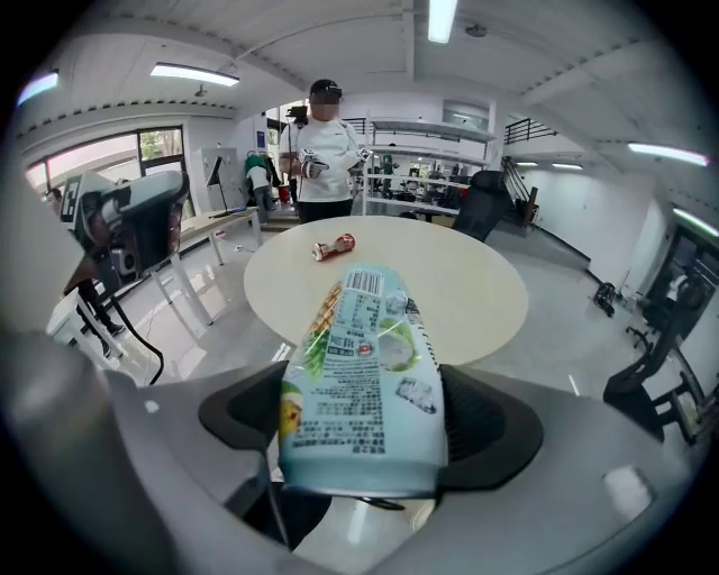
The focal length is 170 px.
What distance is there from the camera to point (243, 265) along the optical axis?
5.906 feet

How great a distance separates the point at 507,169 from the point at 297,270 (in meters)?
7.194

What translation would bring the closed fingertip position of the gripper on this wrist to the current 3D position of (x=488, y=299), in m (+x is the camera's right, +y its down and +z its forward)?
(0.297, -0.008, 0.242)

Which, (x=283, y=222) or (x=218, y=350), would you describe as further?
(x=283, y=222)

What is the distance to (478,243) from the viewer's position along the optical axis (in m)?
0.687

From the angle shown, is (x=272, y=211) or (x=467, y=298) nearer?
(x=467, y=298)

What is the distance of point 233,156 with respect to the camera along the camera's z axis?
2.329 meters

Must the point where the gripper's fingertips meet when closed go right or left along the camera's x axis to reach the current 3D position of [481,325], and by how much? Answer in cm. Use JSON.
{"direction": "right", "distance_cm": 22.9}

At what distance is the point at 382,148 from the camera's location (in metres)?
2.036

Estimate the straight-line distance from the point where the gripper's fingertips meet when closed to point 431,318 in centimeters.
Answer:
23.5

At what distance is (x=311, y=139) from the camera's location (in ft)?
2.702

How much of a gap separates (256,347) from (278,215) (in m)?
3.316

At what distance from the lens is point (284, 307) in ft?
1.048

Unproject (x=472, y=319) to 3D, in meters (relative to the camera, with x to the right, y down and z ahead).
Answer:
(0.210, 0.077, 0.296)

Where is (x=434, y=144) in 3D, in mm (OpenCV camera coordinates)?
(2791, -5570, 5504)

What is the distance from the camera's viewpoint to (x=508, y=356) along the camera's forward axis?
0.940 meters

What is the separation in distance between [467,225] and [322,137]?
3.960ft

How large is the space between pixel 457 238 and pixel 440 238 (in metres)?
0.094

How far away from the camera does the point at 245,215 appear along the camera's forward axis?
1.289m

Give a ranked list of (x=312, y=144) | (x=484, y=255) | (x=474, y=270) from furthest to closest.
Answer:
1. (x=312, y=144)
2. (x=484, y=255)
3. (x=474, y=270)

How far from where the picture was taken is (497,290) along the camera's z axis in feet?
1.242

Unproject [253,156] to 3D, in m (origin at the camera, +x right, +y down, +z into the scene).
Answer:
(-2.552, -2.808, 2.885)

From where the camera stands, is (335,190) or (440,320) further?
(335,190)

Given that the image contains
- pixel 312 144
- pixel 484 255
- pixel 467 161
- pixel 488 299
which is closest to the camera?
pixel 488 299

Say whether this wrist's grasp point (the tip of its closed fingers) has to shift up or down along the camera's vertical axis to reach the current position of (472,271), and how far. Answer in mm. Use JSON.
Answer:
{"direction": "up", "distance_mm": 81}

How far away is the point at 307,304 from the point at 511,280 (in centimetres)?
57.8

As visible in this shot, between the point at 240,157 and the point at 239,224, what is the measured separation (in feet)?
5.028
